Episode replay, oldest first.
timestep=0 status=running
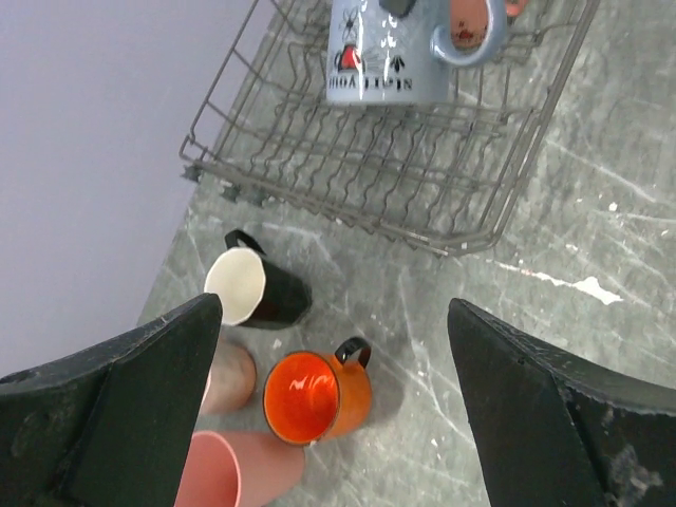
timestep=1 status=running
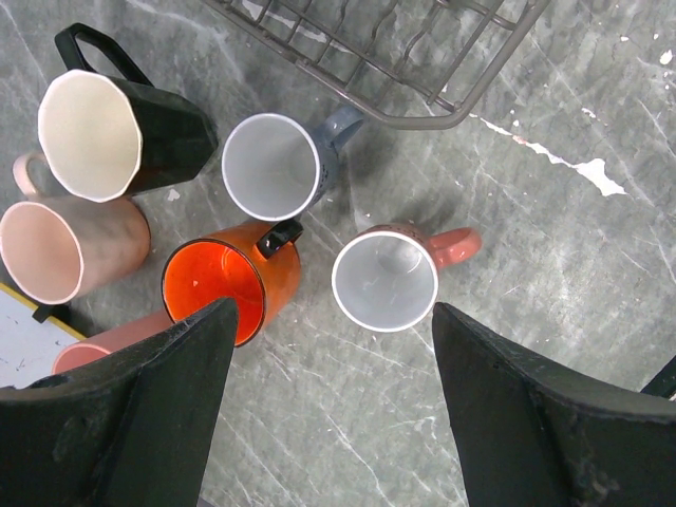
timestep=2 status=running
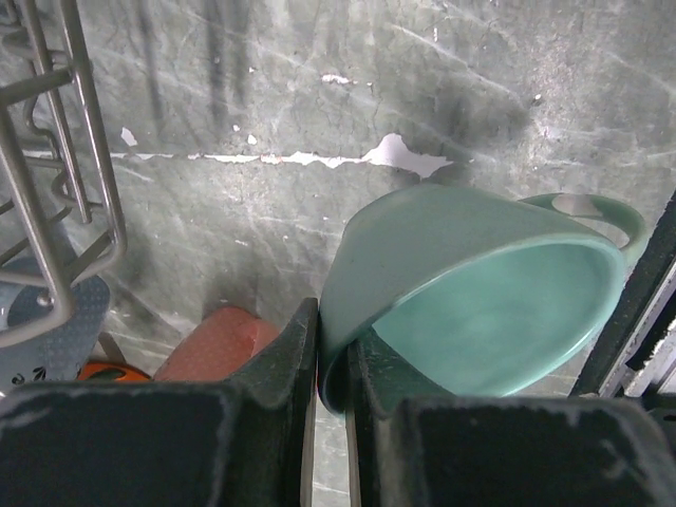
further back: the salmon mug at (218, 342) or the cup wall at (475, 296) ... the salmon mug
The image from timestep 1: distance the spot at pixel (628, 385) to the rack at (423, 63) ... 11.8 inches
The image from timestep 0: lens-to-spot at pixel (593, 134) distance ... 16.3 inches
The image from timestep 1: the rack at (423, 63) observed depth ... 12.1 inches
